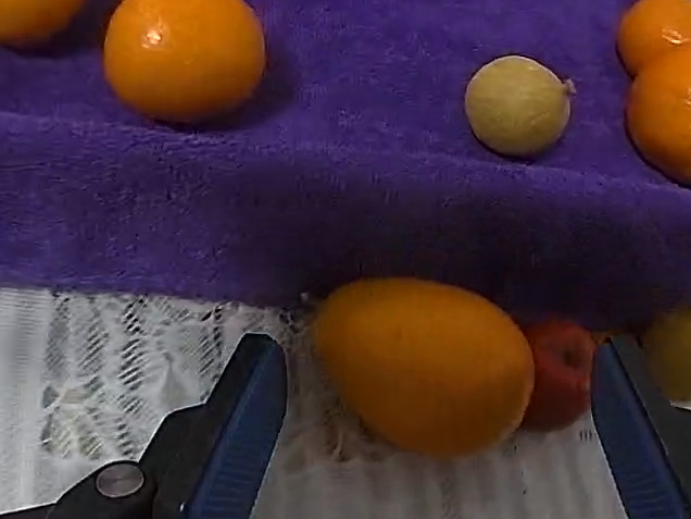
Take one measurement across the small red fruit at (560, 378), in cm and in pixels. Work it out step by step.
Actual size ≈ 2.2 cm
Endpoints: (560, 321), (560, 427)
Size in pixels = 427 − 321 = 106 px
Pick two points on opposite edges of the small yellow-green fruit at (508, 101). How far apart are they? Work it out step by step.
Actual size ≈ 2.7 cm
Endpoints: (470, 79), (562, 134)
Size in pixels = √((562 − 470)² + (134 − 79)²) = 107 px
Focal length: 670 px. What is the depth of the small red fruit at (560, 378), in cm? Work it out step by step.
Distance = focal length × actual size ÷ size in pixels = 670 × 2.2 ÷ 106 = 13.9 cm
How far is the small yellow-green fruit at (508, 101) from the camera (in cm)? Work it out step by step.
Distance = focal length × actual size ÷ size in pixels = 670 × 2.7 ÷ 107 = 16.9 cm
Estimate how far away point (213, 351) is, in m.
0.123
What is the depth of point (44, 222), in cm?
10.0
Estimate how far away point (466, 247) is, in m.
0.129
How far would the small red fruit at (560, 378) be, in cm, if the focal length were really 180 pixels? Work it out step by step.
Distance = focal length × actual size ÷ size in pixels = 180 × 2.2 ÷ 106 = 3.7 cm
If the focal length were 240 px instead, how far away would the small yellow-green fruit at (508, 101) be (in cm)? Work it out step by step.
Distance = focal length × actual size ÷ size in pixels = 240 × 2.7 ÷ 107 = 6.1 cm
